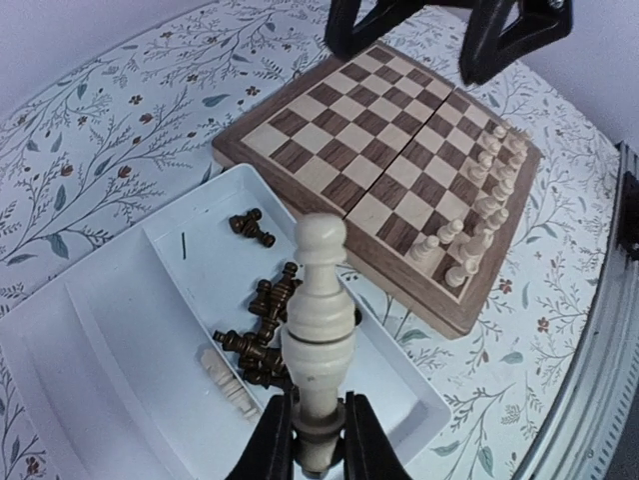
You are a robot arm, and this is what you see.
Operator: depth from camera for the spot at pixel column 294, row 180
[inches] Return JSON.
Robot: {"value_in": 11.5}
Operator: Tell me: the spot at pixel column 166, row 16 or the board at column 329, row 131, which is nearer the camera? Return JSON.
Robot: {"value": "board at column 329, row 131"}
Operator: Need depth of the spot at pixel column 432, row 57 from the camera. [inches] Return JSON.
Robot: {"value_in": 18.2}
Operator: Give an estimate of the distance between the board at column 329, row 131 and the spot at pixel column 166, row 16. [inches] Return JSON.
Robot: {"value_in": 14.6}
